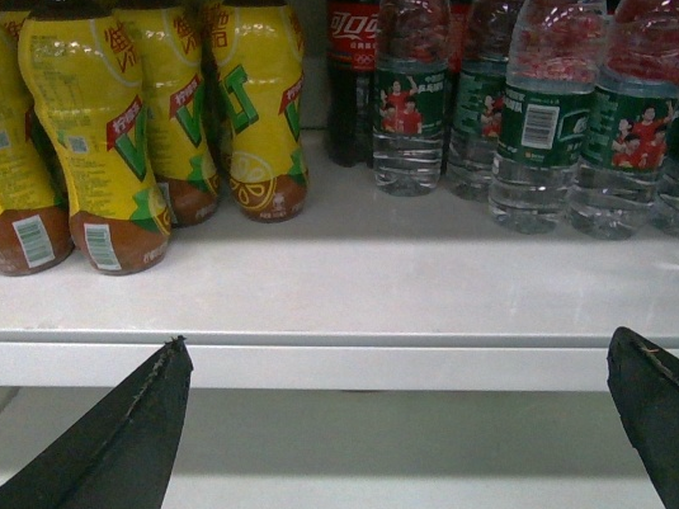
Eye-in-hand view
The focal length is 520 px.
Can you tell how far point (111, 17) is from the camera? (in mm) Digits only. 303
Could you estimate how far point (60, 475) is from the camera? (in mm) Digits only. 67
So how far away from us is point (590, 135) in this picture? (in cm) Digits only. 38.4
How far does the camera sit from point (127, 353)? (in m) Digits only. 0.319
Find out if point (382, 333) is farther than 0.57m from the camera nope
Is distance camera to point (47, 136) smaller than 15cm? nope
